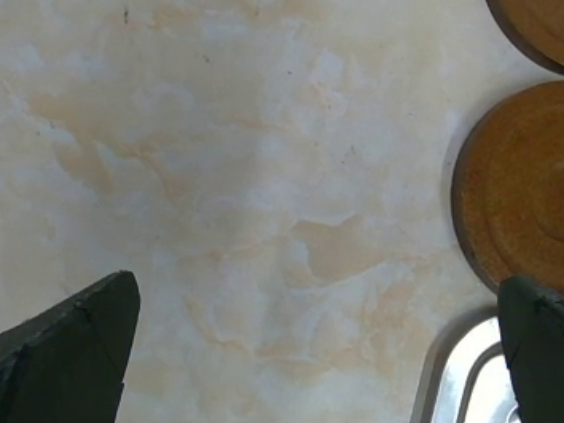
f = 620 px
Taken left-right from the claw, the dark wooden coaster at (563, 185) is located 11cm to the right.
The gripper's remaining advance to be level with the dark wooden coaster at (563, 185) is 11cm.
